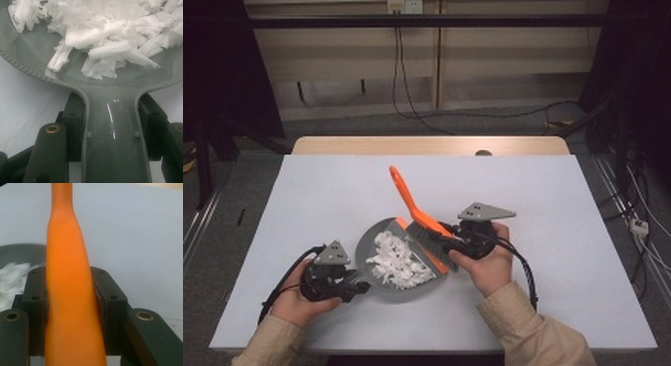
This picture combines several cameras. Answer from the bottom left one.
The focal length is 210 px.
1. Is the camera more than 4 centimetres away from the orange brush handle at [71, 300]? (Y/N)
Y
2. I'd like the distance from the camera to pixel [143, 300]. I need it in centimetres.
About 20.2 centimetres
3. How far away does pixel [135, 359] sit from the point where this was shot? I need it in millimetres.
About 70 millimetres
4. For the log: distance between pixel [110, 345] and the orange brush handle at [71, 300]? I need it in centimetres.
About 2.3 centimetres
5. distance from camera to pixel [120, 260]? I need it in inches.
About 9.5 inches
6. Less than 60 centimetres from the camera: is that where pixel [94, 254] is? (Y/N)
Y
